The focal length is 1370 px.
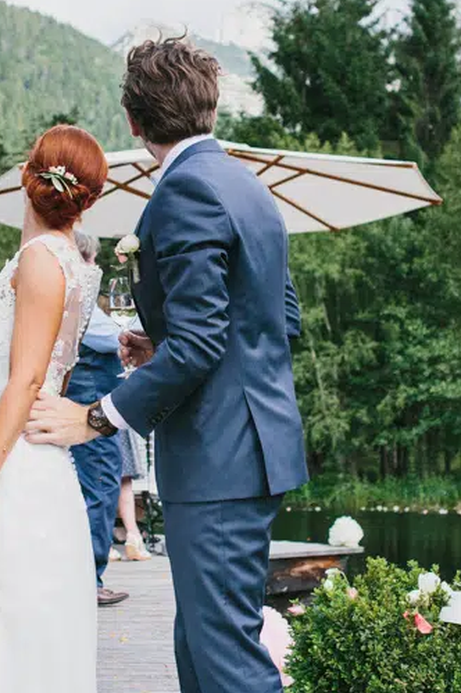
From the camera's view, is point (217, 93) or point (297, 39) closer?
point (217, 93)

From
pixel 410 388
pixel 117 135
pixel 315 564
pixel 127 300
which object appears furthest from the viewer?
pixel 117 135

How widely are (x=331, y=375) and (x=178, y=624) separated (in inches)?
1029

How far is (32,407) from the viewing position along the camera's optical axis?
283cm

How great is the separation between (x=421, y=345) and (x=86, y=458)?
23223mm

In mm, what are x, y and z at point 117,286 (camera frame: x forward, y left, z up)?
(4865, 393, 204)

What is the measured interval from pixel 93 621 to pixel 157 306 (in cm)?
66

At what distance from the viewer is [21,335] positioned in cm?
282

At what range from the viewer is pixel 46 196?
2.90 meters

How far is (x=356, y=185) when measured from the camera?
339 inches

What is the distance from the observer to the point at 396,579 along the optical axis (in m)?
3.76

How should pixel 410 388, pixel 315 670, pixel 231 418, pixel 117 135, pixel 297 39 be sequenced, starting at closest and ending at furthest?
pixel 231 418 → pixel 315 670 → pixel 410 388 → pixel 297 39 → pixel 117 135

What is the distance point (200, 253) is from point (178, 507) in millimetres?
496

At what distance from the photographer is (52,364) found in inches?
114

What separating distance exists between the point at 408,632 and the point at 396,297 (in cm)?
2629

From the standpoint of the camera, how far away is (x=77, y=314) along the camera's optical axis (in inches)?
116

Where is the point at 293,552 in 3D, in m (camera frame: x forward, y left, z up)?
(8.99, -0.42, -1.36)

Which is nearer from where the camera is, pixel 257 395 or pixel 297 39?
pixel 257 395

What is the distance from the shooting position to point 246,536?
8.76ft

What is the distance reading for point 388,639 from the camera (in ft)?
11.5

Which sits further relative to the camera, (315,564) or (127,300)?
(315,564)

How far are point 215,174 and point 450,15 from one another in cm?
3336

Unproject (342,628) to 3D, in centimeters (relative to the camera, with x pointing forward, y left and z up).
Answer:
(356, -29, -74)
